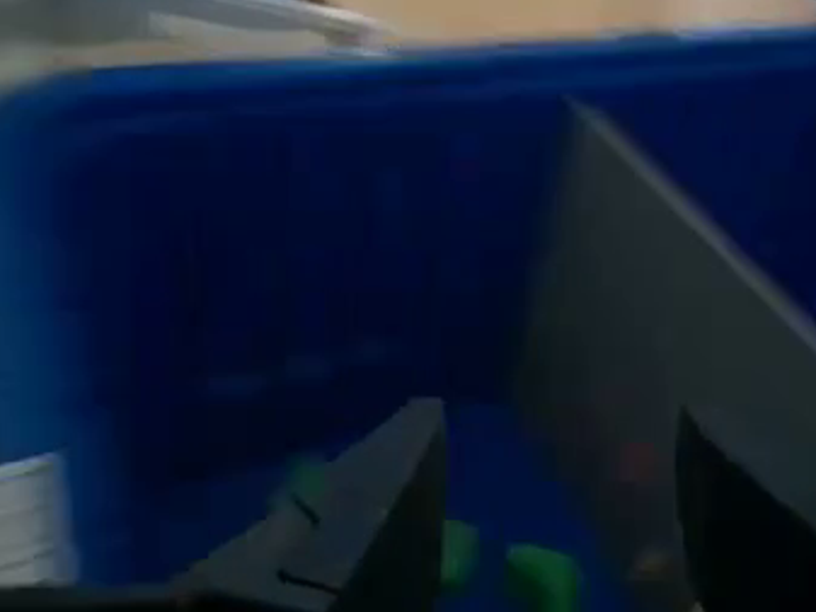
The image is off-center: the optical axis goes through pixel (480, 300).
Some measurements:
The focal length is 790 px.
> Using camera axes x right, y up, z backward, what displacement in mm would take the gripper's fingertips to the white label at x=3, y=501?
[-101, -19, -37]
